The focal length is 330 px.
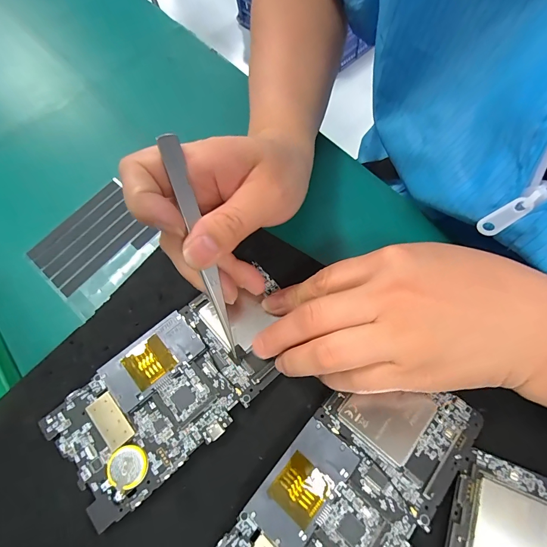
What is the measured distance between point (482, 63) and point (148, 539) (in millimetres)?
315

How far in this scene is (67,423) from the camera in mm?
189

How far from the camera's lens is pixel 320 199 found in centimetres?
25.7

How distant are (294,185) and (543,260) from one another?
136 millimetres

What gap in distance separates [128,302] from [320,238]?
14.2 centimetres

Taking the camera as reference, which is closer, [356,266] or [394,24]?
[356,266]

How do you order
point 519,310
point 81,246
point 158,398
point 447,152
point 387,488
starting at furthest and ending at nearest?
1. point 81,246
2. point 447,152
3. point 158,398
4. point 387,488
5. point 519,310

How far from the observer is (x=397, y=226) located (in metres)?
0.24

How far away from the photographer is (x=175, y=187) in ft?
0.56

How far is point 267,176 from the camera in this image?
179 millimetres

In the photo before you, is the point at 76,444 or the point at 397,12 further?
the point at 397,12

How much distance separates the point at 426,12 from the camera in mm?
199

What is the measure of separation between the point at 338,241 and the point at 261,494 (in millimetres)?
162

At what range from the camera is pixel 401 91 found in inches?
9.49

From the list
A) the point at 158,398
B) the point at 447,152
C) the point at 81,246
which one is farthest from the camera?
the point at 81,246

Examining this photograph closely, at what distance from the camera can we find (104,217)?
27.7 cm

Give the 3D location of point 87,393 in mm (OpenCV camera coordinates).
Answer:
(-109, 70, 196)

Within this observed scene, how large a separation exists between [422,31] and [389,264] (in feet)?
0.51

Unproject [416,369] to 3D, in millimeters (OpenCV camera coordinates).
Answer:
(67, 45, 156)

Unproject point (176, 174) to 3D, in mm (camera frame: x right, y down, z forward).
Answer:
(-49, -50, 169)

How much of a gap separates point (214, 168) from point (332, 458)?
0.16 m

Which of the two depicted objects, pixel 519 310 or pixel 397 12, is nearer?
pixel 519 310

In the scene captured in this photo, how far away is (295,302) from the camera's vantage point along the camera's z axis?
8.09 inches
